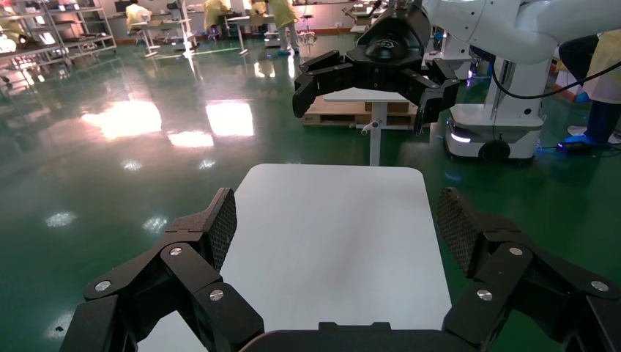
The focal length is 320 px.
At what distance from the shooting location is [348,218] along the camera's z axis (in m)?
0.811

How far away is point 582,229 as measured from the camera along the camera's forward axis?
5.031 ft

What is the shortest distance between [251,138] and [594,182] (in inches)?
93.56

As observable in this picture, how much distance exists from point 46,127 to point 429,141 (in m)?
3.435

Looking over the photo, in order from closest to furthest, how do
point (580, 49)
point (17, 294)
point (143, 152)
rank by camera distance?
point (17, 294) < point (580, 49) < point (143, 152)

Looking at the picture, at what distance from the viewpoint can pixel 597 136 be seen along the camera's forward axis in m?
1.989

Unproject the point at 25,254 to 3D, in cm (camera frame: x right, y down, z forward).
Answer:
(-149.9, 39.4, 166.0)

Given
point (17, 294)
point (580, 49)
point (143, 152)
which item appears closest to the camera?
point (17, 294)

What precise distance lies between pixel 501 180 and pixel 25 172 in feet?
10.816

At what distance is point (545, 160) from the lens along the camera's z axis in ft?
6.799

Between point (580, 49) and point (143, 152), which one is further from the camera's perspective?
point (143, 152)

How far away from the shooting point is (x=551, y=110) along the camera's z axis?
9.110 feet

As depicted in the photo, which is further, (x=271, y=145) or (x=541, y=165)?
(x=271, y=145)

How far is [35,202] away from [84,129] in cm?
113.0

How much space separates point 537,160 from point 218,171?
2172mm

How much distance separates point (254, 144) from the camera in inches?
103.39

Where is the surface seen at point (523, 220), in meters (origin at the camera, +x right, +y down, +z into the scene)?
(1.069, 0.204, 1.594)

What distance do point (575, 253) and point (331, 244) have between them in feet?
4.380

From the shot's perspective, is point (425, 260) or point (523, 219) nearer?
point (425, 260)

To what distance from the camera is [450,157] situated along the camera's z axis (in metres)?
2.123

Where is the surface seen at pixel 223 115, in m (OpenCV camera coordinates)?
(-0.861, -0.633, 3.131)

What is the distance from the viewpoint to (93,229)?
1.815m

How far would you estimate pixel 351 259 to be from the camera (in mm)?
696
